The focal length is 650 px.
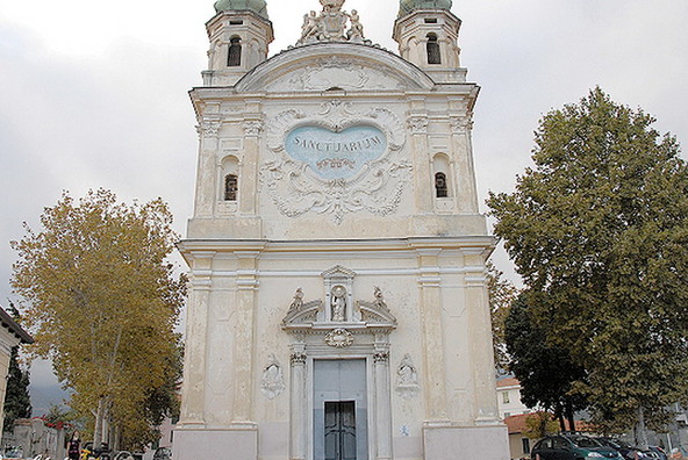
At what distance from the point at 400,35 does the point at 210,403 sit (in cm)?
1554

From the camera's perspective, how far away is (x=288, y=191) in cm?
2100

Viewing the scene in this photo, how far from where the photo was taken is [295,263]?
19.9m

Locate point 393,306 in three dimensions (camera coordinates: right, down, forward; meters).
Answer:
(1.47, 2.27, 19.49)

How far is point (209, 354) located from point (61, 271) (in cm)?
948

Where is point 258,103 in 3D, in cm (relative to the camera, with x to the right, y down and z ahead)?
(-291, -429, 2191)

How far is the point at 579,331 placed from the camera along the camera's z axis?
876 inches

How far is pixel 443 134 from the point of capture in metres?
22.0

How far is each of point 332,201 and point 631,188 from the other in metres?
10.0

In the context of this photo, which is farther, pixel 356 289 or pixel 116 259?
pixel 116 259

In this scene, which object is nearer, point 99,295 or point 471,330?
point 471,330

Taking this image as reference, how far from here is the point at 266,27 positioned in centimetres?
2513

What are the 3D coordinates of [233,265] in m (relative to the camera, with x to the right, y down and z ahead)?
(-3.39, 1.08, 19.73)

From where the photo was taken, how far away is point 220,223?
20.3 metres

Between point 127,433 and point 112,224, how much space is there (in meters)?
14.1

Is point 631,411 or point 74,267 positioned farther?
point 74,267

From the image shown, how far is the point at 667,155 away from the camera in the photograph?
22.6 m

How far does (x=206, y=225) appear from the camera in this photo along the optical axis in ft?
66.4

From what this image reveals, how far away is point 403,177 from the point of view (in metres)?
21.2

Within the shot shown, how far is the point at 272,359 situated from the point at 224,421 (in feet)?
7.02

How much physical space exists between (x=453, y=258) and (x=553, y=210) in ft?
16.5
